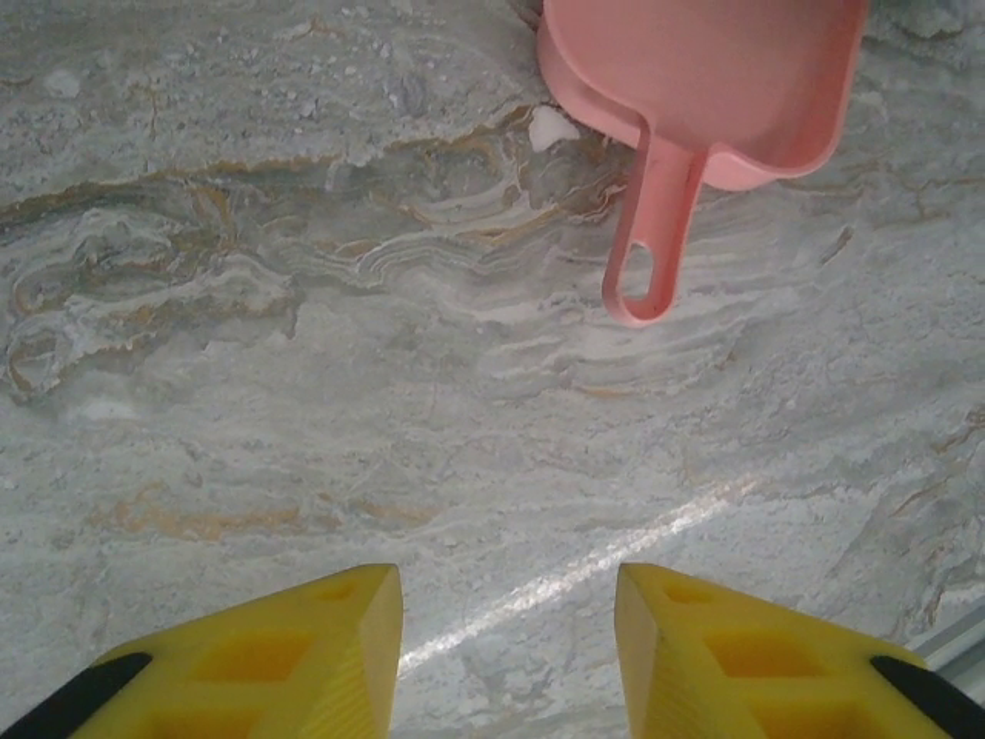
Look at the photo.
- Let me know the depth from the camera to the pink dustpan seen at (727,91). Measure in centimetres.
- It's about 26.8 cm away.
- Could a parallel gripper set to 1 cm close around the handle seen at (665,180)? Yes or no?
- No
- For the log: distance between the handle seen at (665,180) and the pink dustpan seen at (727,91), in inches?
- I get 2.9 in.
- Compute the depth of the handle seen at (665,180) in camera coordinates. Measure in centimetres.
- About 23.3 cm.
